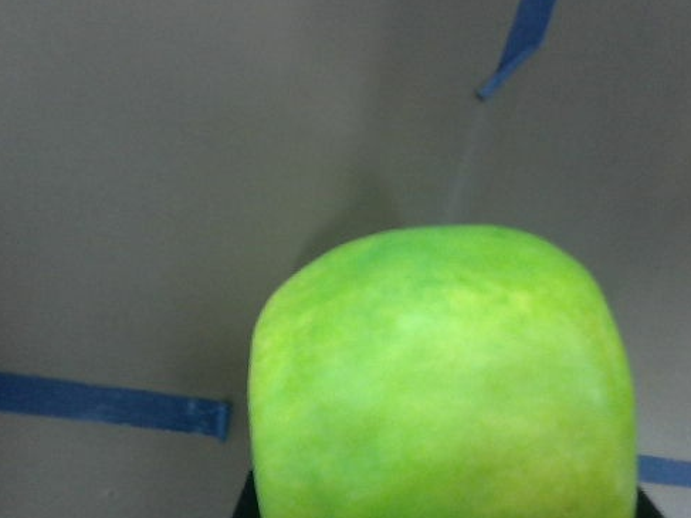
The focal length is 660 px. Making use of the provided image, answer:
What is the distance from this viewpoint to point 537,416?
0.103 metres

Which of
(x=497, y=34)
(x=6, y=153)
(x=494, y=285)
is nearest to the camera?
(x=494, y=285)

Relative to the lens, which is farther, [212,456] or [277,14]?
[212,456]

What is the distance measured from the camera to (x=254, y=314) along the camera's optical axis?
17.1 cm

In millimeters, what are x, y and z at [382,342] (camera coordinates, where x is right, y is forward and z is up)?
(6, 107, -14)

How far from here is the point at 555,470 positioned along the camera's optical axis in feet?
0.336

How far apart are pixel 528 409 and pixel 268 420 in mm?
43

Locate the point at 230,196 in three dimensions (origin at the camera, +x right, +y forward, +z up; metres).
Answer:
(-0.028, 0.162, 0.015)

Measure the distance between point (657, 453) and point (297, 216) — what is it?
15.4 centimetres

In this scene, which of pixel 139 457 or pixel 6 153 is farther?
pixel 139 457

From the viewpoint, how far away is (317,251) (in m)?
0.171

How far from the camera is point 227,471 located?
0.180 metres

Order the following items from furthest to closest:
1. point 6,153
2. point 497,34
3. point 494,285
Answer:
point 497,34, point 6,153, point 494,285

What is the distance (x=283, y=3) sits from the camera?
153 millimetres

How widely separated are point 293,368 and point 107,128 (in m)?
0.076

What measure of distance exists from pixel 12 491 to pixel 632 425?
14.5 centimetres

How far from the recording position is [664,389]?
0.216 metres

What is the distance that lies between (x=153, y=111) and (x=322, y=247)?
0.052 m

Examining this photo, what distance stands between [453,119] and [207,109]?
0.062 m

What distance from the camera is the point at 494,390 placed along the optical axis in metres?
0.103

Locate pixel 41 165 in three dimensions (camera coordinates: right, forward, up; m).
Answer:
(-0.067, 0.149, 0.021)

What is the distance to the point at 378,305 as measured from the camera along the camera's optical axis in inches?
4.34

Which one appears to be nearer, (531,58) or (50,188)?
(50,188)
